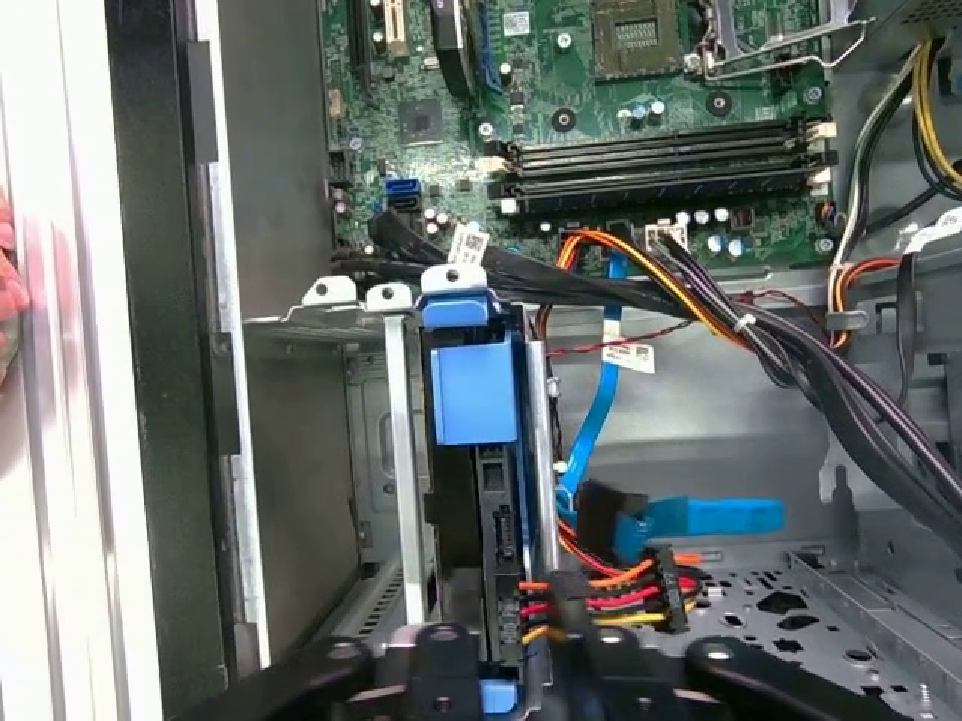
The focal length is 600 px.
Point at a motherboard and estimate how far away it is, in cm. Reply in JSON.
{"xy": [526, 120], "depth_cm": 29.6}
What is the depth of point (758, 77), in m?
0.285
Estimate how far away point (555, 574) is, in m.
0.157
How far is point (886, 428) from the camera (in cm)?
21.5
